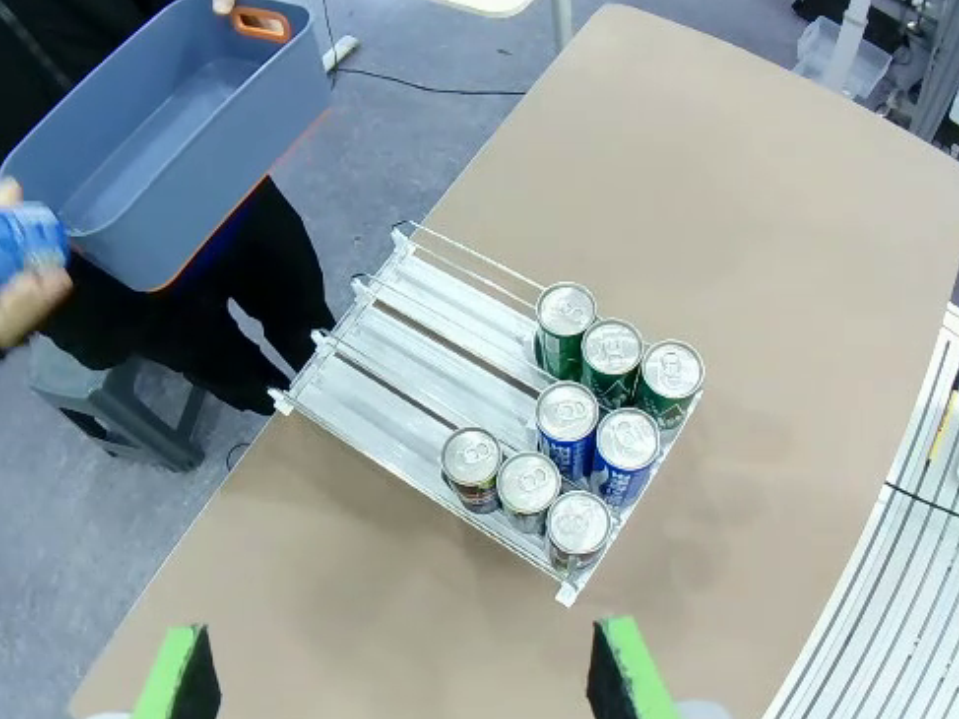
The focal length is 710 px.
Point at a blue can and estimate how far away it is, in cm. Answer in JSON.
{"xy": [566, 404], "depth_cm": 56.1}
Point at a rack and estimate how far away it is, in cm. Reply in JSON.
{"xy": [430, 351], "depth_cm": 75.3}
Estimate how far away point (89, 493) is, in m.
1.816
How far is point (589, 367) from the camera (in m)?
0.576
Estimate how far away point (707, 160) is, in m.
0.768
